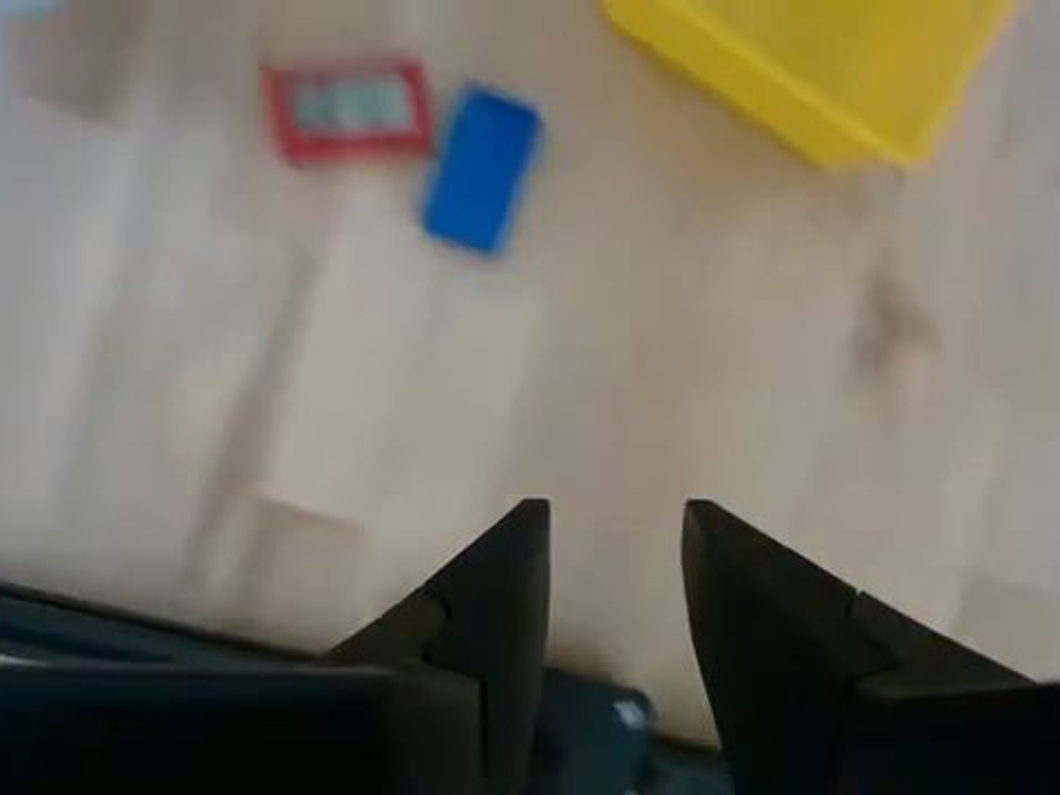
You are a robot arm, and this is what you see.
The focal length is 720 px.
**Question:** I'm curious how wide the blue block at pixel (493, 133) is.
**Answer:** 33 millimetres

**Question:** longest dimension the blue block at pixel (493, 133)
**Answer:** 62 millimetres

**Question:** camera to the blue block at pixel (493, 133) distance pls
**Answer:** 292 millimetres

